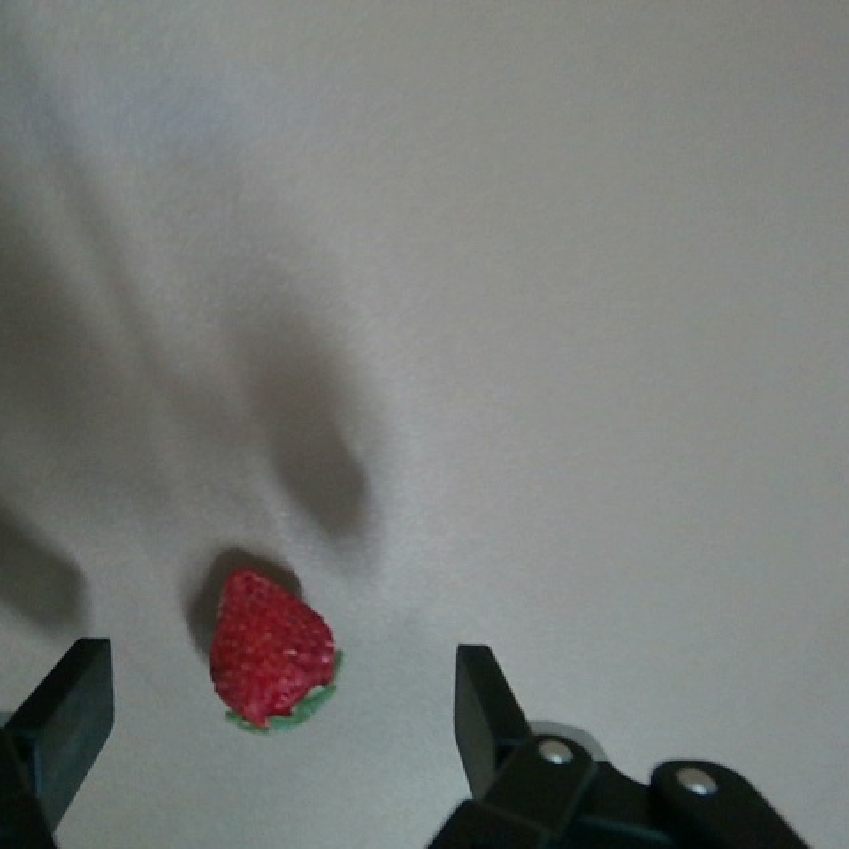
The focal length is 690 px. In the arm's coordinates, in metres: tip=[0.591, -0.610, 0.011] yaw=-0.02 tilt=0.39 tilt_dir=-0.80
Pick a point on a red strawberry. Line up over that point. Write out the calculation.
Red strawberry: at (273, 646)
Where the gripper would land: (284, 691)
Offset right in the image: about -0.002 m
Offset up in the image: about 0.018 m
Image right, in the arm's axes = (cos(yaw), sin(yaw)) = (cos(-0.02), sin(-0.02)) = (1.000, -0.020)
Image up, in the arm's axes = (-sin(yaw), cos(yaw)) = (0.020, 1.000)
Move = offset right * image right + offset up * image up = -0.002 * (1.000, -0.020) + 0.018 * (0.020, 1.000) = (-0.002, 0.018) m
Target = tip + move = (0.591, -0.610) + (-0.002, 0.018) = (0.589, -0.592) m
Length of the move = sqrt((-0.002)^2 + 0.018^2) = 0.018 m
Already lined up (within 0.02 m)? 0.018 < 0.02, so yes
